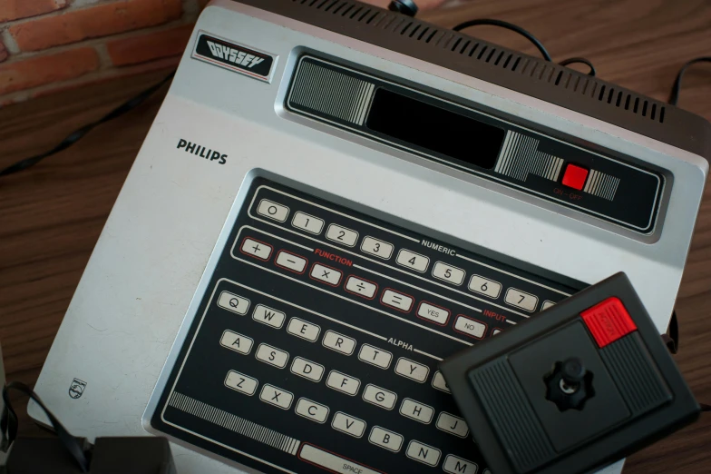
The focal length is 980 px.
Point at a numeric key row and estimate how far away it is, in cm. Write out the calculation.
Position in the image: (386, 253)
Endpoints: (258, 212), (544, 308)
Size in the image = sqrt((544 - 258)**2 + (308 - 212)**2) = 302 px
Real size ~ 18.8 cm
Depth = focal length * real size / size in the image = 980 * 18.8 / 302 = 61.0 cm
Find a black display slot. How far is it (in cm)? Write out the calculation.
Position in the image: (434, 129)
Endpoints: (371, 107), (500, 149)
Size in the image = sqrt((500 - 371)**2 + (149 - 107)**2) = 136 px
Real size ~ 8.6 cm
Depth = focal length * real size / size in the image = 980 * 8.6 / 136 = 62.0 cm
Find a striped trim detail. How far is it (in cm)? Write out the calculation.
Position in the image: (234, 423)
Endpoints: (170, 398), (297, 449)
Size in the image = sqrt((297 - 170)**2 + (449 - 398)**2) = 137 px
Real size ~ 8.3 cm
Depth = focal length * real size / size in the image = 980 * 8.3 / 137 = 59.4 cm
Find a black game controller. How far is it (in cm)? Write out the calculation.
Position in the image: (572, 386)
Endpoints: (463, 413), (672, 360)
Size in the image = sqrt((672 - 463)**2 + (413 - 360)**2) = 216 px
Real size ~ 12.5 cm
Depth = focal length * real size / size in the image = 980 * 12.5 / 216 = 56.7 cm
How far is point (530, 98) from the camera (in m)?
0.616
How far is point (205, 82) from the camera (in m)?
0.634
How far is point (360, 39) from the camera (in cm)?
63.0
